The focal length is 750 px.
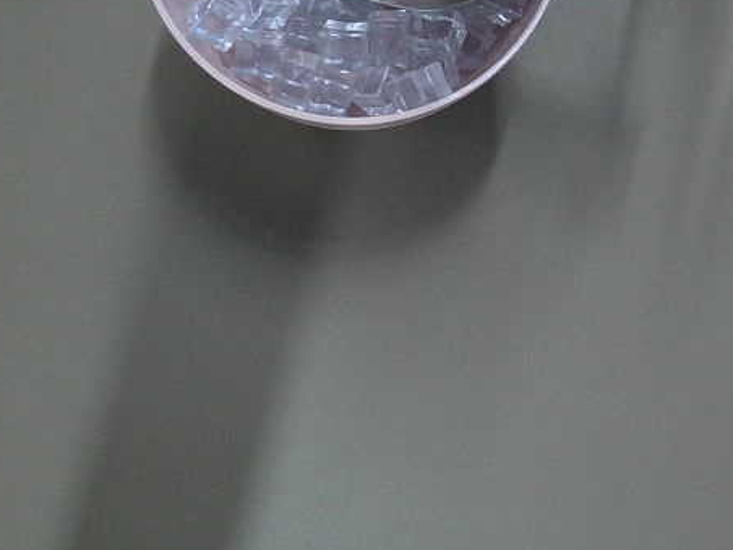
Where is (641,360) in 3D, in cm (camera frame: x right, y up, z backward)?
(15.7, -4.9, -42.6)

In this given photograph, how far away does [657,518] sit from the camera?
0.42 m

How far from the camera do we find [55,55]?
0.44m

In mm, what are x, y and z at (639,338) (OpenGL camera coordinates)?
(157, -36, -427)

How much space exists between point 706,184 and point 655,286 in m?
0.07

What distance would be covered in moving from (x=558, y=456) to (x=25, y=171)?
0.34 metres

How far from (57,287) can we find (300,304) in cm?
13.6

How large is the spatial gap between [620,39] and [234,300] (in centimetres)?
27.5

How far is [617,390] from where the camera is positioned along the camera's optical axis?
42.5 cm

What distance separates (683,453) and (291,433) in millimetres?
222

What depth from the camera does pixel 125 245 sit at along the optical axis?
43.0 centimetres

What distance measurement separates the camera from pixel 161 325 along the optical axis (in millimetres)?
427

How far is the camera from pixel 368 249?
43.1cm

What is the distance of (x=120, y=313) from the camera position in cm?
42.8

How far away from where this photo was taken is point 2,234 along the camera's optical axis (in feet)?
1.41

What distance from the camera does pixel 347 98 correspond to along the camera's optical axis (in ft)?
1.27

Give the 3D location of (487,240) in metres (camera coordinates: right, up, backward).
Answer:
(0.070, 0.020, -0.431)

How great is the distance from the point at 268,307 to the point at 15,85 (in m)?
0.20
